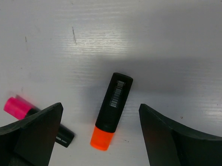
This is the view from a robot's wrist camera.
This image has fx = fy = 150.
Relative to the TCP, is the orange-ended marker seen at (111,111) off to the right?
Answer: yes
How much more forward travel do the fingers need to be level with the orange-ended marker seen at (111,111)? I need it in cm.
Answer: 0.9 centimetres
